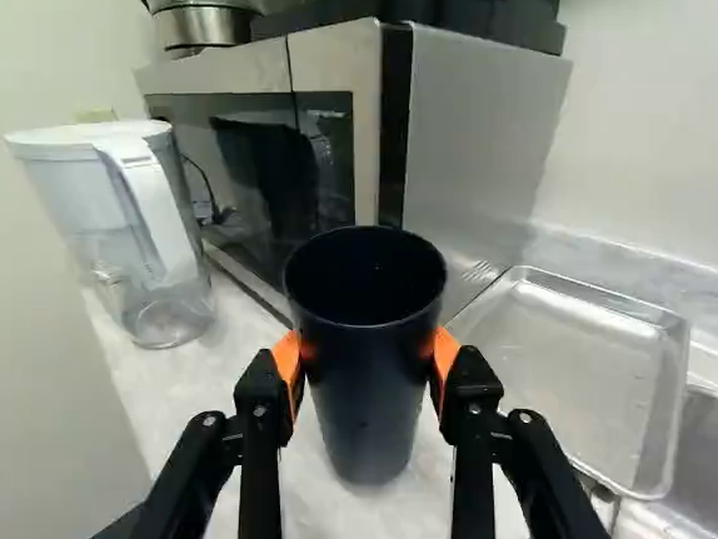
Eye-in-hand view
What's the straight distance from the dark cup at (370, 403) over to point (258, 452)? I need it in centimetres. 5.5cm
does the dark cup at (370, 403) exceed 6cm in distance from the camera yes
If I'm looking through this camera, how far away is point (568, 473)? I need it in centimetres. 9.4cm
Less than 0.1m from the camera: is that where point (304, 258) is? no
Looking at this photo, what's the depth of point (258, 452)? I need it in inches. 4.1in
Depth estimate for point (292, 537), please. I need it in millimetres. 220mm
